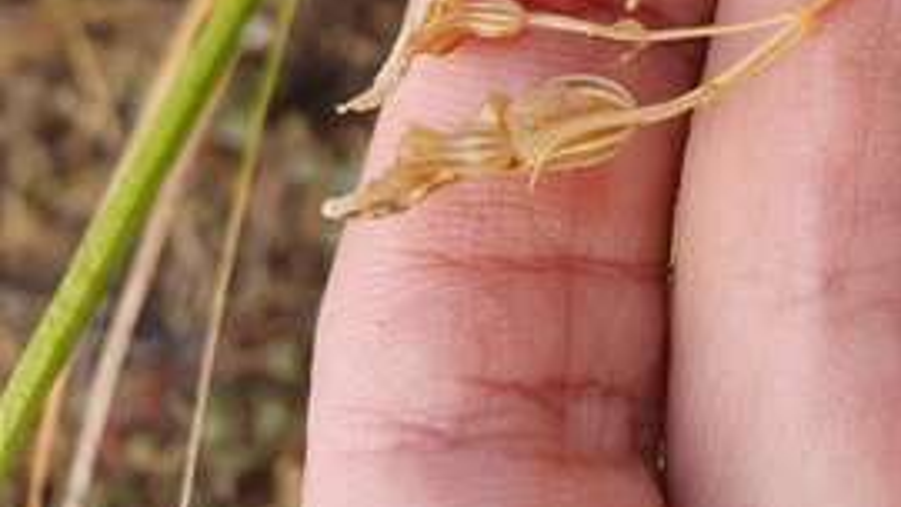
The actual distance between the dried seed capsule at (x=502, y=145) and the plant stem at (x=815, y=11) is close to 1.6 centimetres.
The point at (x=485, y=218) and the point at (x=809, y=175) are 1.5 centimetres apart.
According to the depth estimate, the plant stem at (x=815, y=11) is 13.6 centimetres from the camera.
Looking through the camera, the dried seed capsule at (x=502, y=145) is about 12.9 centimetres away.
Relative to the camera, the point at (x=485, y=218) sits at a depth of 13.5 centimetres.
